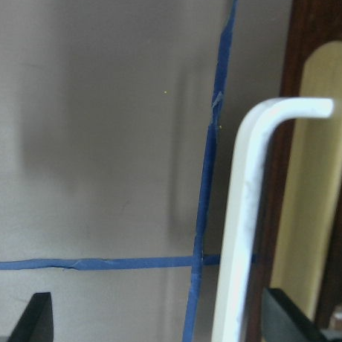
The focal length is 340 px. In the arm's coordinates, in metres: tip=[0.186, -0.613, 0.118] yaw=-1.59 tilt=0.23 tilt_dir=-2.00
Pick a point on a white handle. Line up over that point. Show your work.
White handle: at (245, 218)
Where the gripper would land: (111, 213)
Gap right in the picture ~ 0.032 m
Gap up in the picture ~ 0.043 m
Picture right, in the arm's axes = (cos(yaw), sin(yaw)) = (cos(-1.59), sin(-1.59)) = (-0.019, -1.000)
Picture up, in the arm's axes = (-sin(yaw), cos(yaw)) = (1.000, -0.019)
Move = gap right * picture right + gap up * picture up = 0.032 * (-0.019, -1.000) + 0.043 * (1.000, -0.019) = (0.042, -0.033) m
Goal = tip + move = (0.186, -0.613) + (0.042, -0.033) = (0.228, -0.646) m
Length of the move = sqrt(0.042**2 + (-0.033)**2) = 0.053 m
Lined up already (within 0.02 m)? 0.053 >= 0.02, so no
